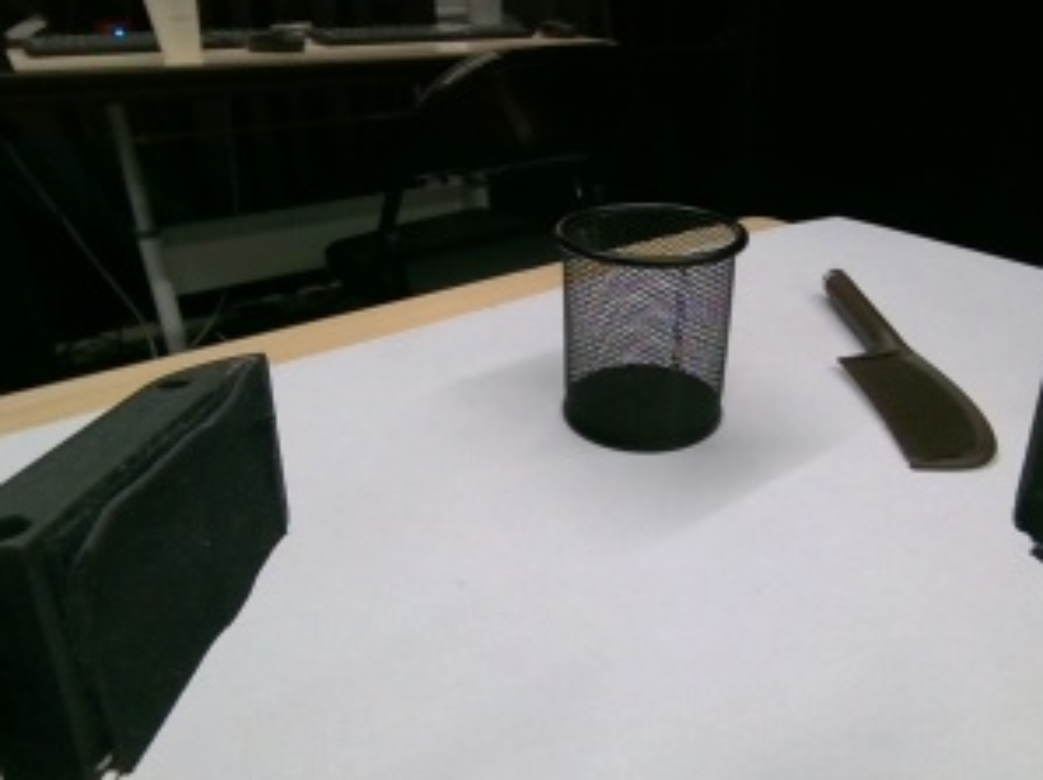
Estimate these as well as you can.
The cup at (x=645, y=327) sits 341mm from the camera.
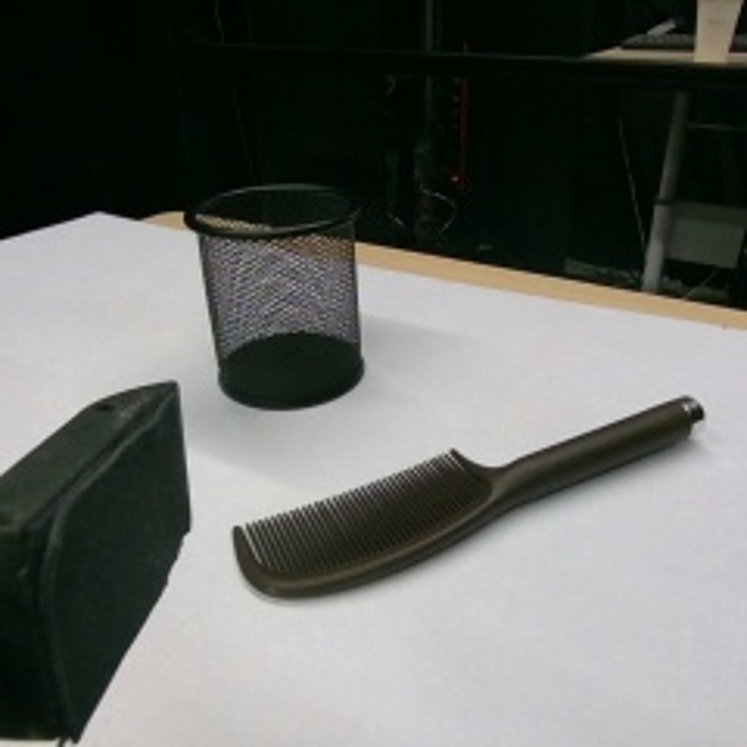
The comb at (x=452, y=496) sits 281mm from the camera.
